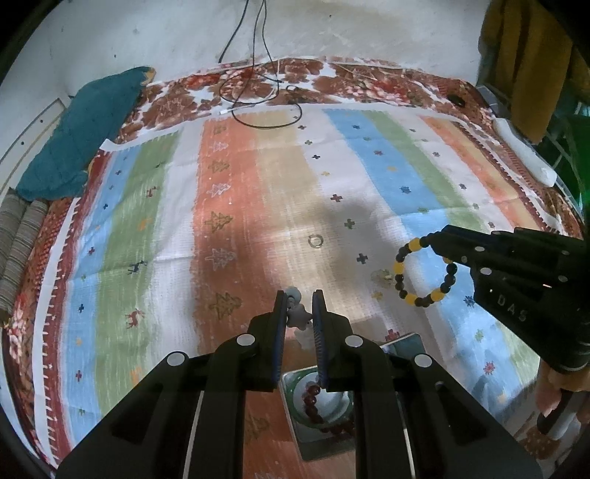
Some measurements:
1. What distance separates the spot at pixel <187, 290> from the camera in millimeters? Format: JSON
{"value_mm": 266}
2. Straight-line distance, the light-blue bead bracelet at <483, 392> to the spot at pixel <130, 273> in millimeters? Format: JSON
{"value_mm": null}
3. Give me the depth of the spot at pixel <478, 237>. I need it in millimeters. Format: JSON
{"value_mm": 125}
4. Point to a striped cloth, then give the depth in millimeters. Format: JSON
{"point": [236, 206], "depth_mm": 347}
